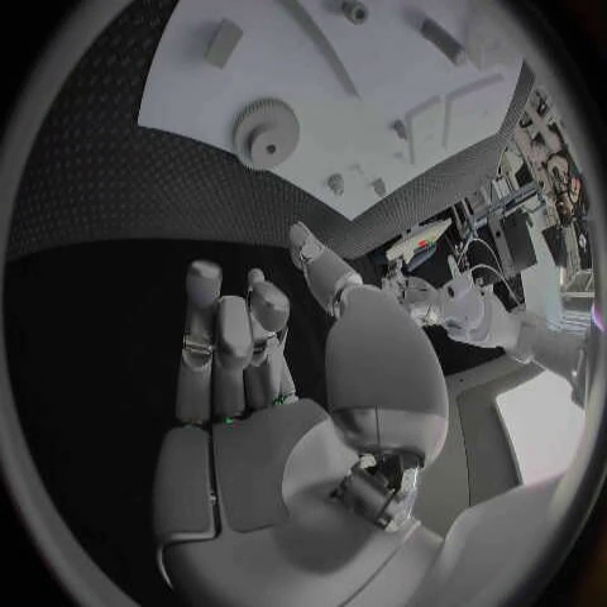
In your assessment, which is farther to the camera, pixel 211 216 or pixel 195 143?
pixel 211 216

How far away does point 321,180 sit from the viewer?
219 mm

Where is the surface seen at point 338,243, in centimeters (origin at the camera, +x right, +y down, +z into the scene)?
(12.0, -14.4, 49.6)

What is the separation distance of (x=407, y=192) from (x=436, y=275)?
251.6cm

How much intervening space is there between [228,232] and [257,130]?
163 millimetres

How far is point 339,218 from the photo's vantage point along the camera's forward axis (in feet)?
1.156

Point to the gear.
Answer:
[267,133]

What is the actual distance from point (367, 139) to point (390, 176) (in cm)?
11.4

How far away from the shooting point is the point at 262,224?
0.895 ft

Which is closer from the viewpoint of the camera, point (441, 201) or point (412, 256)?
point (441, 201)

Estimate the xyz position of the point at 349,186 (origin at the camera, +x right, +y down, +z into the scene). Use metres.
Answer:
(0.084, -0.154, 0.250)

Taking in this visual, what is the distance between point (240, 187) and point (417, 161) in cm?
28.3

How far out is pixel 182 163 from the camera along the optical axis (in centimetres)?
11.9

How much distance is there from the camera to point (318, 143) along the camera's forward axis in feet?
0.516

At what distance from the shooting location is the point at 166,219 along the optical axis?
0.164 metres

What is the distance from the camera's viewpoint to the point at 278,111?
106mm

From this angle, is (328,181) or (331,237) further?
(331,237)

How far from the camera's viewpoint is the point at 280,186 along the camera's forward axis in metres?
0.207
